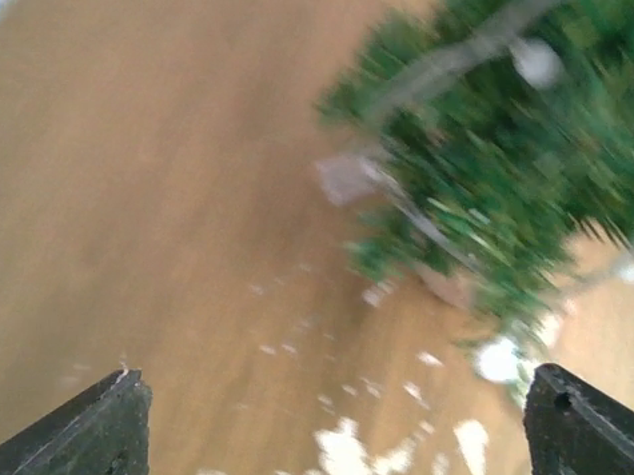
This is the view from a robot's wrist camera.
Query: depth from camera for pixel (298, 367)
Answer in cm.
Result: 36.6cm
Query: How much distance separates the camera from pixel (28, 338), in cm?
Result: 38.1cm
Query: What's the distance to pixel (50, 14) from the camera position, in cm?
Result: 52.0cm
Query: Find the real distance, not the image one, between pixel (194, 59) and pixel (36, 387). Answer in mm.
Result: 306mm
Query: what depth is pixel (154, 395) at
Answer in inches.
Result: 14.2in
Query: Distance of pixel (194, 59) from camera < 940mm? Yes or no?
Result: yes
